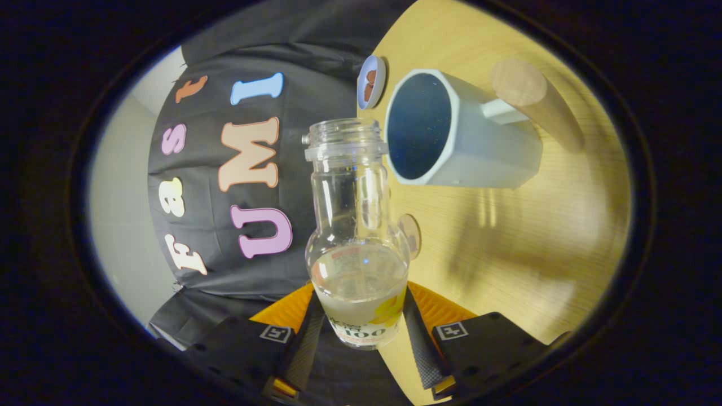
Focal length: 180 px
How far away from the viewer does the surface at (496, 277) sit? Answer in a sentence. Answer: The camera sees the surface at (496, 277) at a depth of 5.4 in.
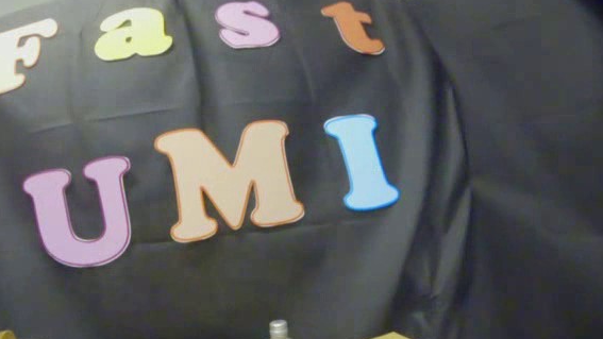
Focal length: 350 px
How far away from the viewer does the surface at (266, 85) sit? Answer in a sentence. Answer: The camera sees the surface at (266, 85) at a depth of 39.7 in.
